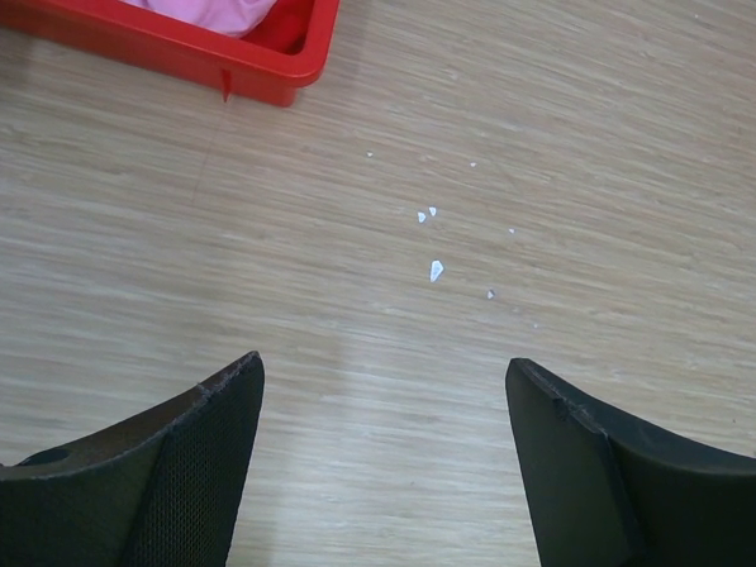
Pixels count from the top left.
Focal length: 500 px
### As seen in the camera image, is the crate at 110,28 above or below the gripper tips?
above

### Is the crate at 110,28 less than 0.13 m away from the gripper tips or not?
no

